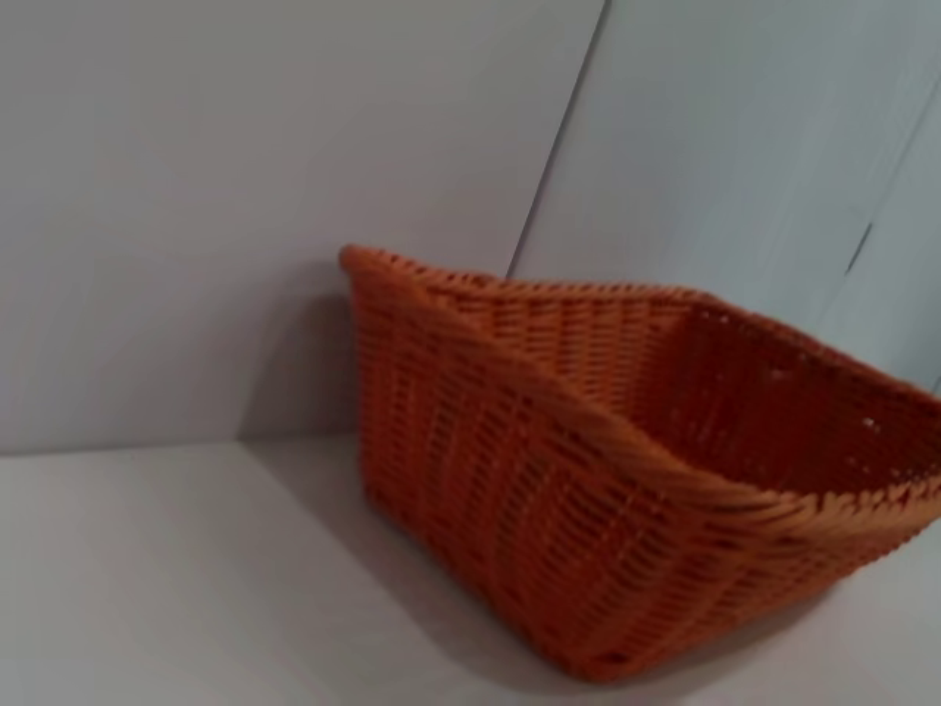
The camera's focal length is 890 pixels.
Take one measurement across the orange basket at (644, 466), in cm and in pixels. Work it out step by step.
True span ≈ 20.5 cm
Opposite edges: (362, 449), (928, 522)
Span in pixels = √((928 - 362)² + (522 - 449)²) = 571 px
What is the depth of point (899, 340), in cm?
87.7
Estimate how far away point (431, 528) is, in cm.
33.0
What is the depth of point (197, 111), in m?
0.310
